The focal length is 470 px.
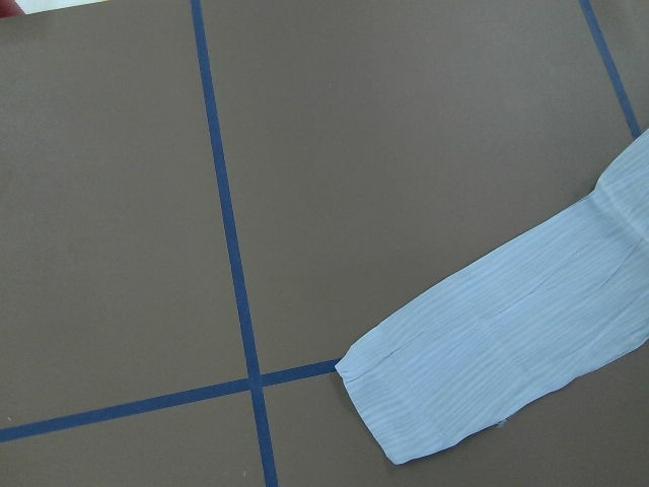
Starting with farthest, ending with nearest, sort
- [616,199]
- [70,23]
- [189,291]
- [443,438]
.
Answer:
[70,23] > [616,199] > [189,291] > [443,438]

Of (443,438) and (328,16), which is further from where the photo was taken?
(328,16)

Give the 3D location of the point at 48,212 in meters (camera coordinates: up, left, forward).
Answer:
(0.030, 0.249, 0.424)

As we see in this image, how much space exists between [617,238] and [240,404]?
1.197 feet

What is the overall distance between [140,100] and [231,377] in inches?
10.83

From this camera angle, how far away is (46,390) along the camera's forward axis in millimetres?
388

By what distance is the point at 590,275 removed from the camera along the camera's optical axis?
420 mm

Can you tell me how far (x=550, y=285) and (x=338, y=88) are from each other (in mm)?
269

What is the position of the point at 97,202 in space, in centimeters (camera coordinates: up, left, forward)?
(4.0, 20.6, 42.8)

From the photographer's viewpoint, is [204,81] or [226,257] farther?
[204,81]

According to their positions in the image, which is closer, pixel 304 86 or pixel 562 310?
pixel 562 310

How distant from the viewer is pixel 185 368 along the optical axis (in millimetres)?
395

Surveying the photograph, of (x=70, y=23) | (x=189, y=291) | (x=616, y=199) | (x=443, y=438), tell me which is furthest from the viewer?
(x=70, y=23)

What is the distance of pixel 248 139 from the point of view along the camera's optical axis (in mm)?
446

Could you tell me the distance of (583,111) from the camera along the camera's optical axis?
46.2 centimetres

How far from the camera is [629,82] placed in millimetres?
471

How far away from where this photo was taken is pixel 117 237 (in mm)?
420

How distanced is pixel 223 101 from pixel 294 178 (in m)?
0.104

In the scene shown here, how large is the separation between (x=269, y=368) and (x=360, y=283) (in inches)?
4.20

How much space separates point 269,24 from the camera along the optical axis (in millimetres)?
477

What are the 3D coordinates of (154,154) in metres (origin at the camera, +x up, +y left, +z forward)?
(0.085, 0.159, 0.440)

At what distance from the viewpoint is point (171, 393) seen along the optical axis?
1.279 ft

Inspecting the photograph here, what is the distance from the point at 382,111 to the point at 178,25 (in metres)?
0.223
